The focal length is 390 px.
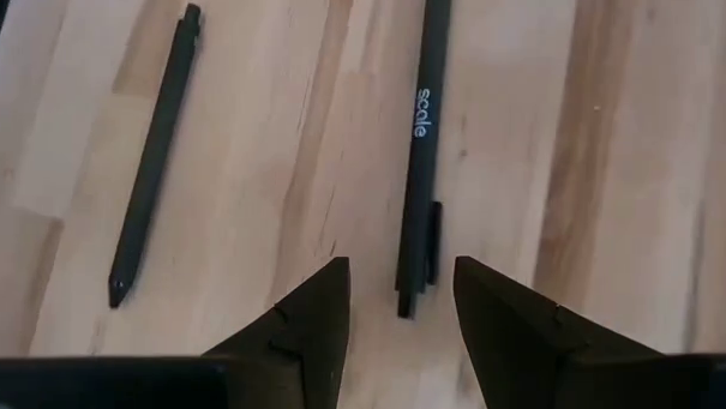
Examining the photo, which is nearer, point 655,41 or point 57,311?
point 655,41

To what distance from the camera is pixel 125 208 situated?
19.3 centimetres

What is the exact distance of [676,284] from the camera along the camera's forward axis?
123mm

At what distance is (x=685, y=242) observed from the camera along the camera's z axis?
0.124 meters

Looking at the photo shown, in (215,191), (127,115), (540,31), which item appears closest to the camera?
(540,31)

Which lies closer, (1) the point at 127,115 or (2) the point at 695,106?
(2) the point at 695,106

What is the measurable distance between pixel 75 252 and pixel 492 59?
0.219 m

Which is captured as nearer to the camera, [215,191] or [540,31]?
[540,31]

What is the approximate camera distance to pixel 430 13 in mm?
156

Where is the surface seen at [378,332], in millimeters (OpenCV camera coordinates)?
(6, 49, 147)

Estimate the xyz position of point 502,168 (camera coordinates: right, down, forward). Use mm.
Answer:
(53, -14, 145)

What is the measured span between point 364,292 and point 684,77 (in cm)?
13.9

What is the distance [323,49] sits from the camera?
0.581ft

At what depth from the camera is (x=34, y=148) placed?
0.720 ft

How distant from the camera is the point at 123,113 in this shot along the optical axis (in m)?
0.205

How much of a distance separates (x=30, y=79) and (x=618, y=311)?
319 millimetres

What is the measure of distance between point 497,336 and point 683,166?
0.104 metres

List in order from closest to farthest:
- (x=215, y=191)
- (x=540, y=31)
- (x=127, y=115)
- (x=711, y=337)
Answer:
1. (x=711, y=337)
2. (x=540, y=31)
3. (x=215, y=191)
4. (x=127, y=115)

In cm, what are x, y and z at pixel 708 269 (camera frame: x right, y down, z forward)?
(11.1, 2.1, 12.1)

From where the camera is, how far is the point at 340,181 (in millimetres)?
163

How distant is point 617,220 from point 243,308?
148 millimetres

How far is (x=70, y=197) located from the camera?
20.5 cm

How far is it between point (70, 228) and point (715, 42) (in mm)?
291
